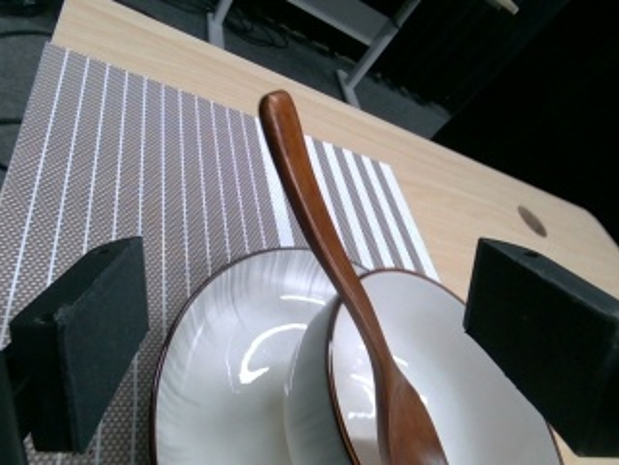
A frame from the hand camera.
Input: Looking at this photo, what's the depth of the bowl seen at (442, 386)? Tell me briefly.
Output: Estimated at 8.1 inches.
